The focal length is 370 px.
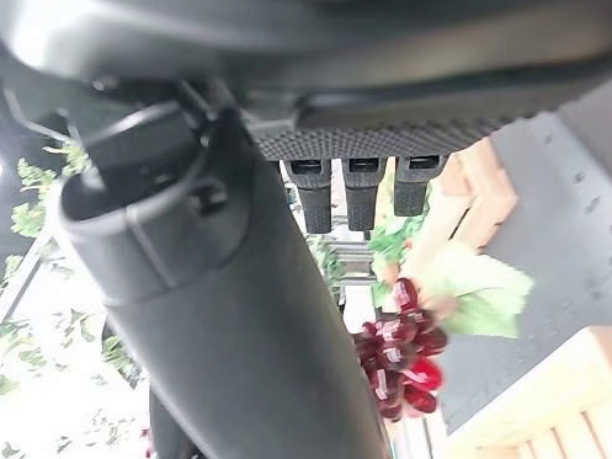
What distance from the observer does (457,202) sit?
573 millimetres

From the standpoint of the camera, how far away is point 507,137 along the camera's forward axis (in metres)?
0.597

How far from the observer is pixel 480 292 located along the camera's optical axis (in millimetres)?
193

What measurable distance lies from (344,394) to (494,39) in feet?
0.197

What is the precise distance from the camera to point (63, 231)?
4.9cm

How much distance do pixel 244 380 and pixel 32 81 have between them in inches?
1.99

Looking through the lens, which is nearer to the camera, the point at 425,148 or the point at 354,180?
the point at 425,148

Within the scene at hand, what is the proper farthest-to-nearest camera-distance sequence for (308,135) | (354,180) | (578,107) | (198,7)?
(578,107) → (354,180) → (308,135) → (198,7)

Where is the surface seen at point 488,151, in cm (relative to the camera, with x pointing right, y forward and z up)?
(30.5, 62.6, 12.9)

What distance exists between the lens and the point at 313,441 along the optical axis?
6.5 centimetres

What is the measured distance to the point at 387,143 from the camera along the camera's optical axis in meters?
0.084

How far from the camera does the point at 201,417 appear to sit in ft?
0.195

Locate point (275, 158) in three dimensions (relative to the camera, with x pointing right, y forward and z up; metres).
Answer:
(-0.008, 0.092, 0.017)

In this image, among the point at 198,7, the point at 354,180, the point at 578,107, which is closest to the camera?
the point at 198,7

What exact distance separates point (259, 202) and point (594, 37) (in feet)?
0.155

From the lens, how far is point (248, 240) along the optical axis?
5.3 centimetres

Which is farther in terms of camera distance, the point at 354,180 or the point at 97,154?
the point at 354,180

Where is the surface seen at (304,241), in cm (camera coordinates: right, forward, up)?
(0.0, 6.4, -0.2)

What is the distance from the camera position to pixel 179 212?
0.049 m

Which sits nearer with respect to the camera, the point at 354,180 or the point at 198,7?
the point at 198,7

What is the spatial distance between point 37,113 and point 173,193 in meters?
0.021
